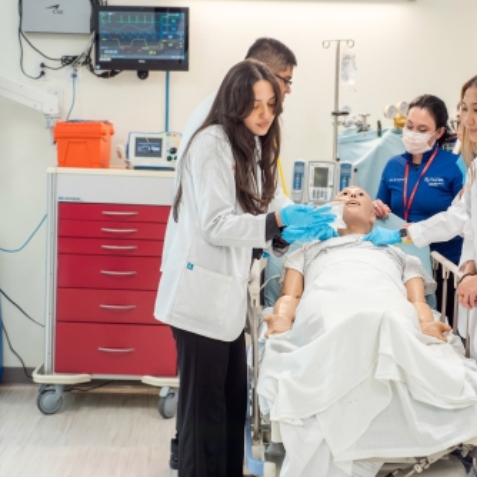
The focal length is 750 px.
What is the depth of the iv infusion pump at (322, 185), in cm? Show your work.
Opposite edges: (292, 181), (354, 181)
Actual size ≈ 27.4 cm
Size in the image = 354 - 292 = 62 px
Distance from the camera = focal length × actual size / size in the image = 750 × 27.4 / 62 = 331.5 cm
